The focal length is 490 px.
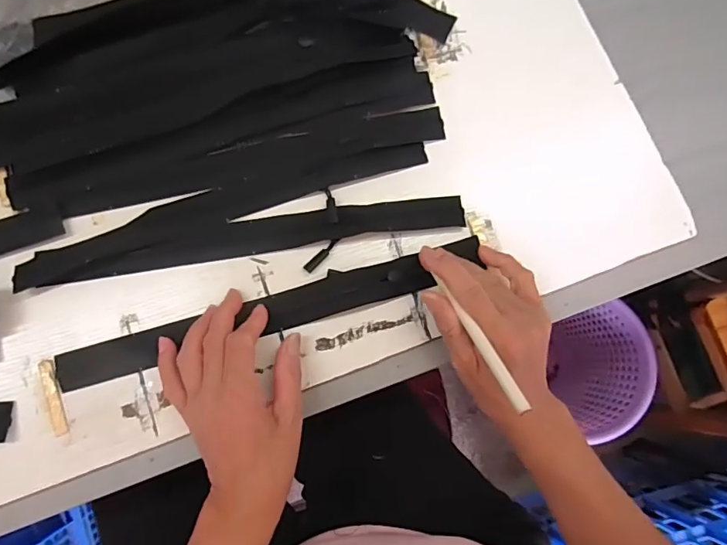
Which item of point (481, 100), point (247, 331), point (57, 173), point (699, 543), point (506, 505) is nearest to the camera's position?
point (247, 331)

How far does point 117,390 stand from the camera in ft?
1.228

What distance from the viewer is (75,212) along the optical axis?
39.2cm

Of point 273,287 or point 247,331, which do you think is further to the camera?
point 273,287

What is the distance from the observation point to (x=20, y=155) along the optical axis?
1.277ft

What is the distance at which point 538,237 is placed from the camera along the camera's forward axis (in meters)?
0.428

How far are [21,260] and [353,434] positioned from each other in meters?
0.346

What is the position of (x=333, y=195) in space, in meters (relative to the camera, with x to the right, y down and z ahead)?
(-0.025, -0.064, 0.410)

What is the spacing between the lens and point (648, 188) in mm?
438

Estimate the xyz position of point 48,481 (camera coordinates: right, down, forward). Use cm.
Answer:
(-24.3, 16.1, 36.4)

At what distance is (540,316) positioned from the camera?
364 mm

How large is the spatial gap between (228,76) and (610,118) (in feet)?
1.091

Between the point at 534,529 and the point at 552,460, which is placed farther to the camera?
the point at 534,529

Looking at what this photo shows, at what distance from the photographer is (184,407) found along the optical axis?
352 millimetres

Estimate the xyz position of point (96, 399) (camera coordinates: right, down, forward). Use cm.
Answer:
(-21.0, 10.0, 37.3)

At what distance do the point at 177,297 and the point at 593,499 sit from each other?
1.141 feet

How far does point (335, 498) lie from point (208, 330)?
0.258 m

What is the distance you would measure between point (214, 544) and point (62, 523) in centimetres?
57.8

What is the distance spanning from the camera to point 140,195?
0.402 m

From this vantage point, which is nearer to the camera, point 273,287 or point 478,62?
point 273,287

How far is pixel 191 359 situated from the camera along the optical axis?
1.155ft

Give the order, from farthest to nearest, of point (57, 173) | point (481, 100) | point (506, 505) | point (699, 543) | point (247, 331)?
point (699, 543) > point (506, 505) > point (481, 100) > point (57, 173) > point (247, 331)

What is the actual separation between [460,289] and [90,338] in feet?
0.951
